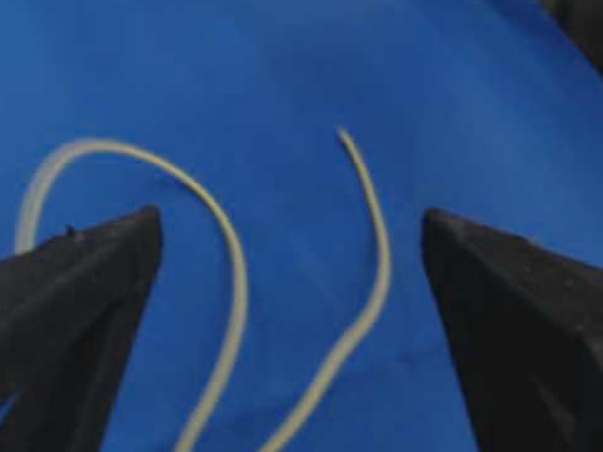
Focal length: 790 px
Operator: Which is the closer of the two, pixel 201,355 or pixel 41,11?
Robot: pixel 201,355
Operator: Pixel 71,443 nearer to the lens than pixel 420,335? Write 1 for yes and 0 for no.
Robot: 1
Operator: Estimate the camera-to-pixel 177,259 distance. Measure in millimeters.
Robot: 313
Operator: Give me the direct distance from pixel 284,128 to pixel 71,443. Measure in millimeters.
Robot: 249
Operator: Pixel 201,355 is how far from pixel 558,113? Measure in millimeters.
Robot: 208
